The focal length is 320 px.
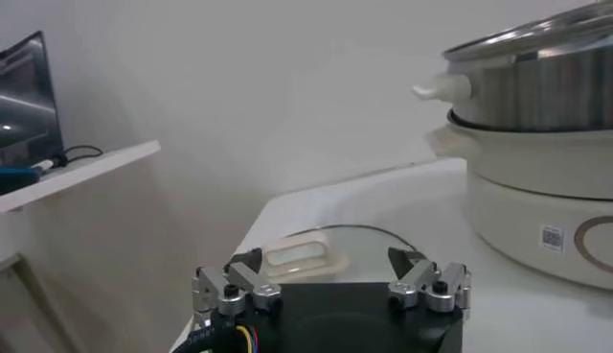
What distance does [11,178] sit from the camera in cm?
35.8

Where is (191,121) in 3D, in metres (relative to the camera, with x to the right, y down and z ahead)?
(-0.268, -0.140, 0.731)

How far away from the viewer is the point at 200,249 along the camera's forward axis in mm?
854

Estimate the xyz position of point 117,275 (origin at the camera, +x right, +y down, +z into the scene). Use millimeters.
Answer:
(-568, 281, 940)

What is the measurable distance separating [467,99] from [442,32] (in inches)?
14.59

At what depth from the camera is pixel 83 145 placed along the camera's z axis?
80.2cm

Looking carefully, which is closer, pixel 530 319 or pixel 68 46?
pixel 530 319

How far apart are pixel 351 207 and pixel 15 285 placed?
1165mm

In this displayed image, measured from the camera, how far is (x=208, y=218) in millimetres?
814

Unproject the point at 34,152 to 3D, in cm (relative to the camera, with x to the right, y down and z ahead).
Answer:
(-58.0, -6.1, 66.5)

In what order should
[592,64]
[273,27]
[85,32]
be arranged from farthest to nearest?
[85,32] > [273,27] > [592,64]

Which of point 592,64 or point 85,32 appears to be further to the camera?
point 85,32

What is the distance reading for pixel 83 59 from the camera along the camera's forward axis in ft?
2.38

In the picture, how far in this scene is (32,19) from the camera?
2.342 feet

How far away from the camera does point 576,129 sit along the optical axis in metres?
0.22

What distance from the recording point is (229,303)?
0.14m

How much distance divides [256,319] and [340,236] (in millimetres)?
344

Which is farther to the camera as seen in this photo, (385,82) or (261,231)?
(385,82)

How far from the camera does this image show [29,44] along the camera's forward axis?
0.67 meters

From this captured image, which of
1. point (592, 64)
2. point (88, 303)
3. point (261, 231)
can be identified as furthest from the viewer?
point (88, 303)

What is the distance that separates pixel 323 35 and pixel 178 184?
494 mm

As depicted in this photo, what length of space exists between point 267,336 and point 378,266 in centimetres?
27.7

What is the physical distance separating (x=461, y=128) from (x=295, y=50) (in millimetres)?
429
